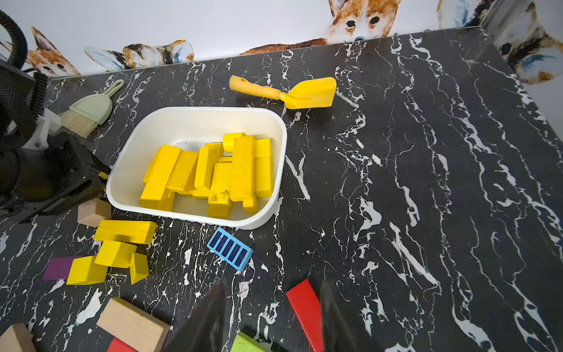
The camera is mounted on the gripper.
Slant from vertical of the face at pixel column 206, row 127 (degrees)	7 degrees
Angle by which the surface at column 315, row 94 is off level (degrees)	11 degrees
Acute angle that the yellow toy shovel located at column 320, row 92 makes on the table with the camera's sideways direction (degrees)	8 degrees
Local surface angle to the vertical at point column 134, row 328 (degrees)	89 degrees
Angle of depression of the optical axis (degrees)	62 degrees
